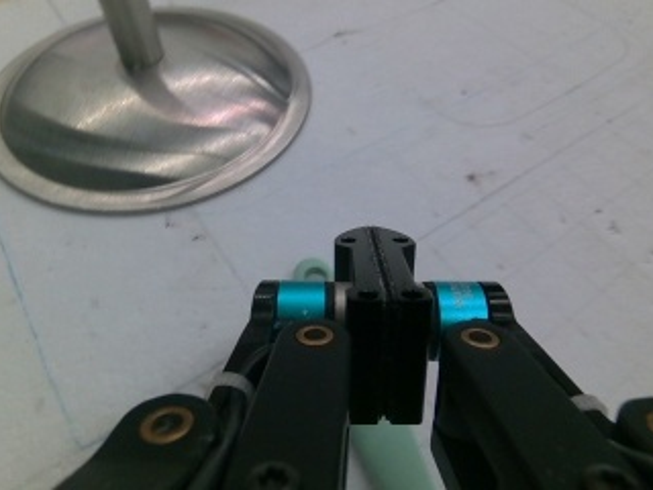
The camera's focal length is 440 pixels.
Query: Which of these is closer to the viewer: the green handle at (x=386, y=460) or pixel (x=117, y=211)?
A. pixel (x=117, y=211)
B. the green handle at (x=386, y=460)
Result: B
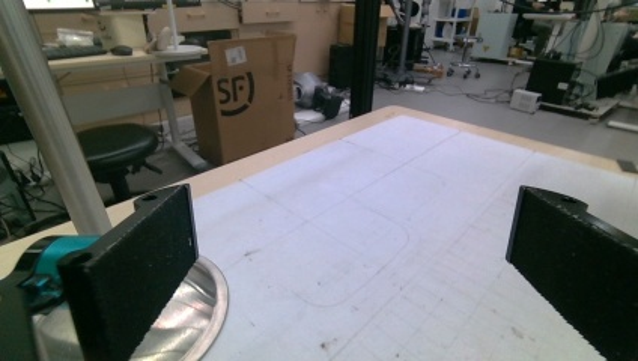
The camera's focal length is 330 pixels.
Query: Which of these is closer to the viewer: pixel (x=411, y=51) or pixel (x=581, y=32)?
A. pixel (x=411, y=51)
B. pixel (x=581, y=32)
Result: B
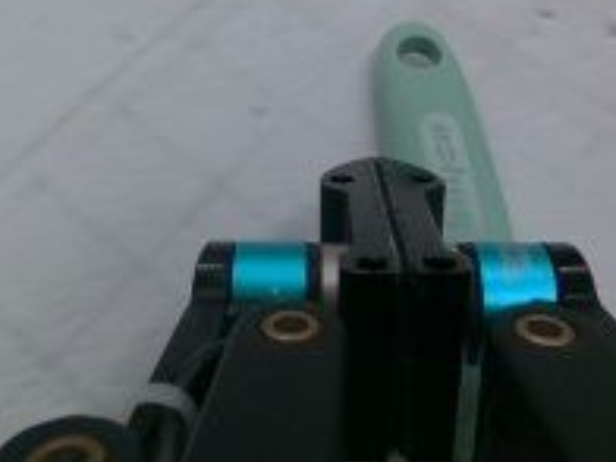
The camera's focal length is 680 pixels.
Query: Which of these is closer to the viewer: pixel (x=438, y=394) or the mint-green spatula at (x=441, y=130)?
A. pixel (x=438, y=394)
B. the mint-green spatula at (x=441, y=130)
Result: A
